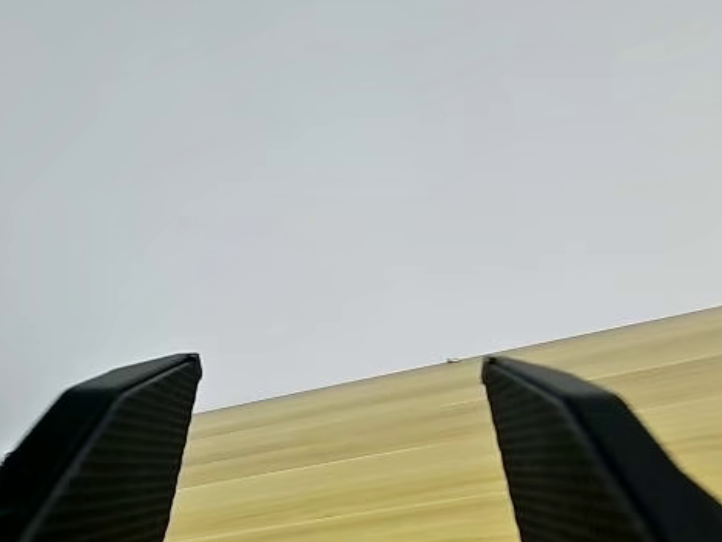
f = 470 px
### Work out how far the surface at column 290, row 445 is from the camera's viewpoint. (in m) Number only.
0.504

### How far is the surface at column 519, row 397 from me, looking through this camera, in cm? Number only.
8.4

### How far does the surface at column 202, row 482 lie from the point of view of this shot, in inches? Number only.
17.9

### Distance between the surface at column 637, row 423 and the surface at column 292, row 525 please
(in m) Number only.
0.342

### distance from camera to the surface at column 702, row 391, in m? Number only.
0.432

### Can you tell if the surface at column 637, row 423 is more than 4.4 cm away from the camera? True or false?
True

